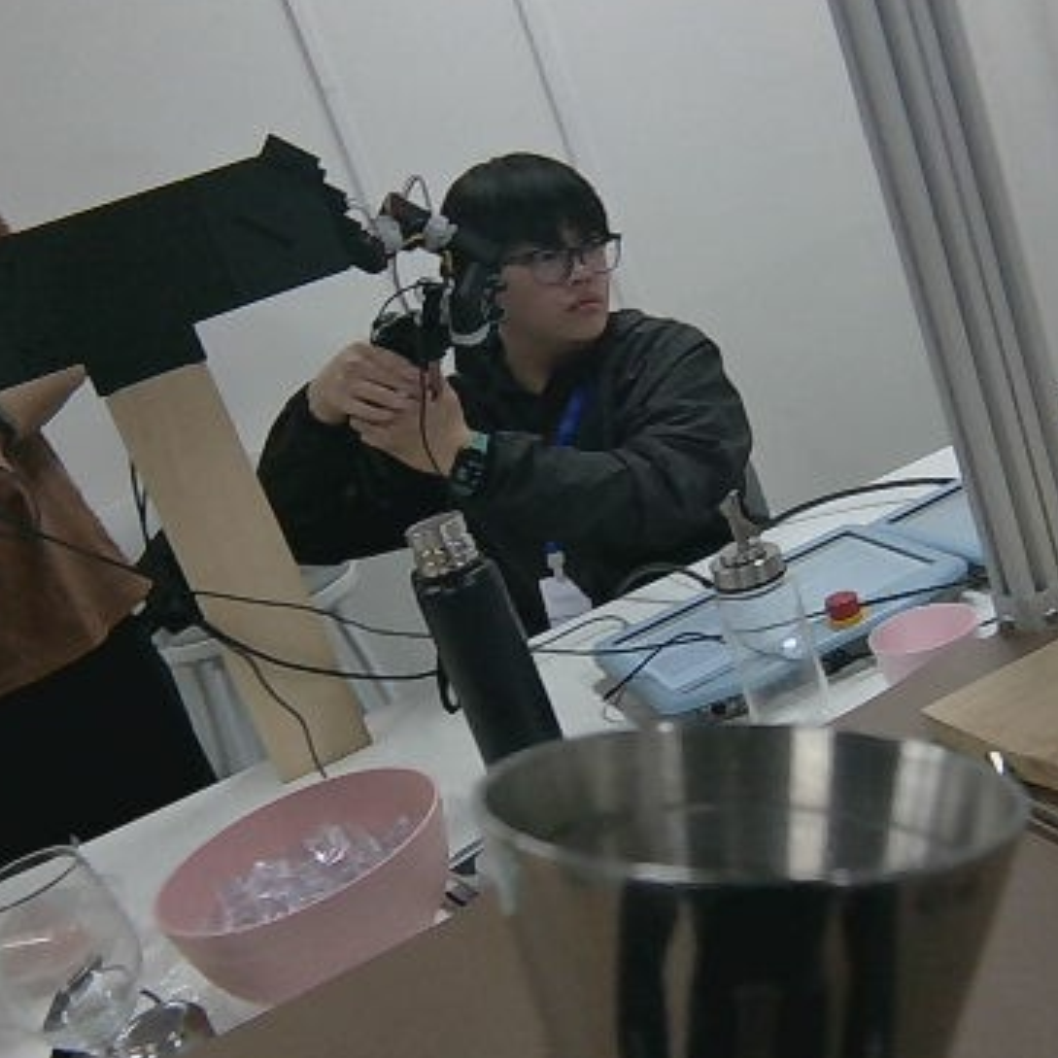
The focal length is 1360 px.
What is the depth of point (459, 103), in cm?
264.9
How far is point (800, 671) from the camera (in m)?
0.947
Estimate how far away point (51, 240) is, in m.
1.150
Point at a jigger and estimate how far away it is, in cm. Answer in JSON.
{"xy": [753, 907], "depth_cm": 17.4}
